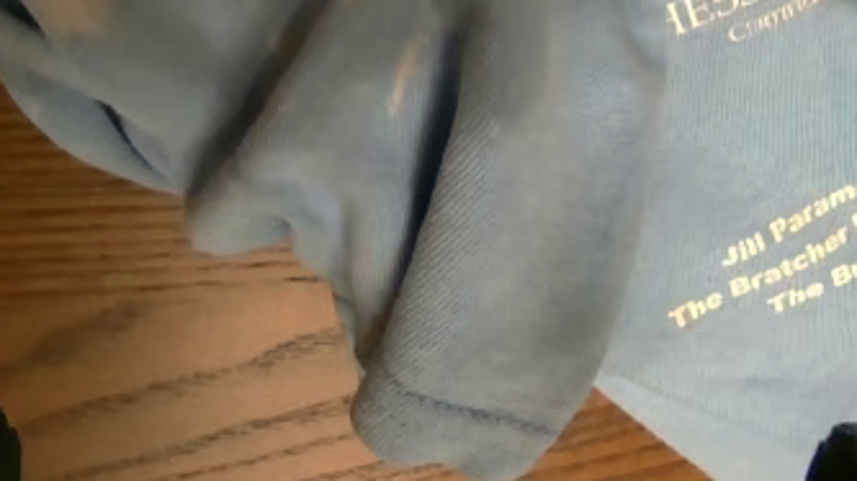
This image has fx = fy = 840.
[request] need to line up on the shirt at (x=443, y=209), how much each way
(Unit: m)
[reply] 0.004 meters right, 0.012 meters up.
